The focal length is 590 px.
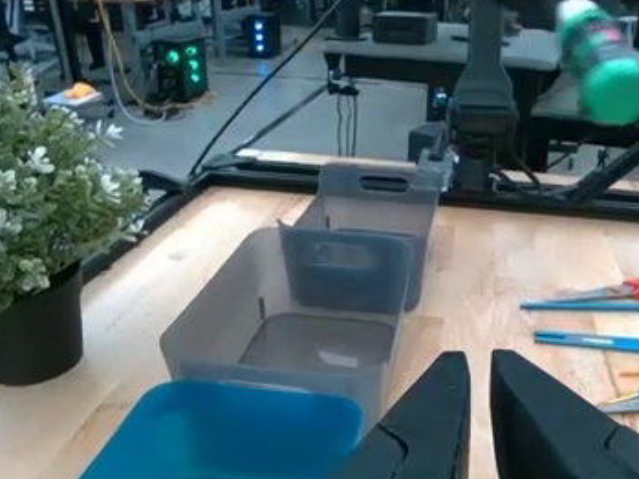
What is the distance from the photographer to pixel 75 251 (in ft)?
1.40

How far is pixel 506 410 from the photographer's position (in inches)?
3.38

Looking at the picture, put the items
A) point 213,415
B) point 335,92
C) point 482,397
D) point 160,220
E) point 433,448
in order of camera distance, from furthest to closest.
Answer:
1. point 335,92
2. point 160,220
3. point 482,397
4. point 213,415
5. point 433,448

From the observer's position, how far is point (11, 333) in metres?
0.45

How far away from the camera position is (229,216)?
76.5cm

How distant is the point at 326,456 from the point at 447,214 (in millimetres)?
457

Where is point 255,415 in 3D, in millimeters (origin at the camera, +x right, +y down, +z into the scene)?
(-37, 107, 364)

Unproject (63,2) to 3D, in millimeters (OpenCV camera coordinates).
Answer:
(-1589, -1497, 4131)

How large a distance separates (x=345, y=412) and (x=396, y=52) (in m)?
0.93

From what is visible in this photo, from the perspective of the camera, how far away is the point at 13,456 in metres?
0.41

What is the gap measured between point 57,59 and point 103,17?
44.6 cm

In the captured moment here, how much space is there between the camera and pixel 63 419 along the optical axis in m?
0.43

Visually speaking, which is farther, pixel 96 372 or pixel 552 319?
pixel 552 319

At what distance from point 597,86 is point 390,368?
26.6 cm

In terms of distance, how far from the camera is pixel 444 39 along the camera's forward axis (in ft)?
3.93

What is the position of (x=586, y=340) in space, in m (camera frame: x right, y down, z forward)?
(0.233, 0.089, 0.485)

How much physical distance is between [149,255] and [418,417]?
62.1 cm

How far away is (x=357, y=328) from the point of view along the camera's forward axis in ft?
1.72

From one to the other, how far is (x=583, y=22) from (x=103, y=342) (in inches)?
17.10

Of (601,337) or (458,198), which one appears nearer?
(601,337)

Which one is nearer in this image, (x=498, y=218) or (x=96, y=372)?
(x=96, y=372)

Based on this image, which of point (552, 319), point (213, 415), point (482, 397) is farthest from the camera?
point (552, 319)

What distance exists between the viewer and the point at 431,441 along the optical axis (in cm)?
6.8
